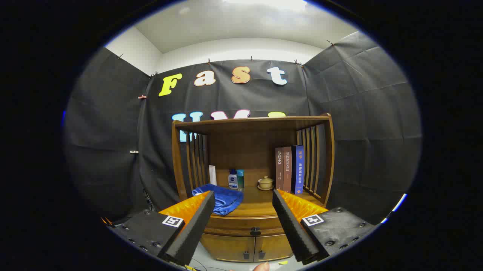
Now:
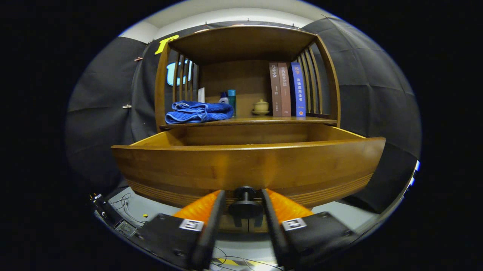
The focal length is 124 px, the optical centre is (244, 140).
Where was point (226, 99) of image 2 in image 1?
[235, 176]
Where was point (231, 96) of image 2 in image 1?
[240, 176]
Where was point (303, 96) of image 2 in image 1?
[302, 175]
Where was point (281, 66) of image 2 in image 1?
[286, 151]
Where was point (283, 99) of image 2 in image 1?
[285, 183]
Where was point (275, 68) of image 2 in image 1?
[281, 154]
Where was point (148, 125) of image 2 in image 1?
[156, 173]
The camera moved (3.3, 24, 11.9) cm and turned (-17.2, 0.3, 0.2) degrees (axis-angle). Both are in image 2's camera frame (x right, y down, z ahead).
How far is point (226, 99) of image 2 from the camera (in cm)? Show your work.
Match in image 1: (235, 176)
Lens distortion: too large to triangulate
Depth by eye: about 55.0 cm
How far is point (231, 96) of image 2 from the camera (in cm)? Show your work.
Match in image 1: (240, 176)
Lens distortion: too large to triangulate
Depth by eye: about 52.3 cm
